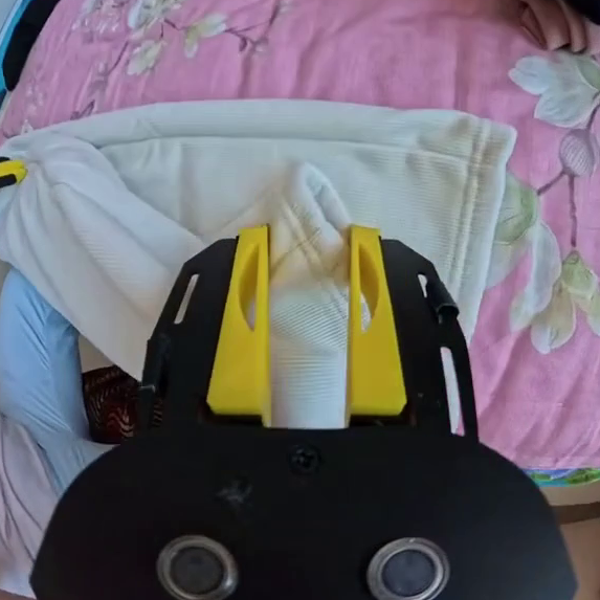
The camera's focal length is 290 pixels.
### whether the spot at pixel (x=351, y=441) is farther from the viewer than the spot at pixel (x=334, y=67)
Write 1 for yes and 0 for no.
0

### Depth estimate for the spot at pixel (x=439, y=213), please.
16.9 centimetres

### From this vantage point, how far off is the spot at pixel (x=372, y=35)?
15.8 centimetres

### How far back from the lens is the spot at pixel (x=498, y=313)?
16.9 centimetres

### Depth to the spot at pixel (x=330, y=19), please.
16.5 centimetres

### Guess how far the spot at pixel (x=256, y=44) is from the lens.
19.0 centimetres

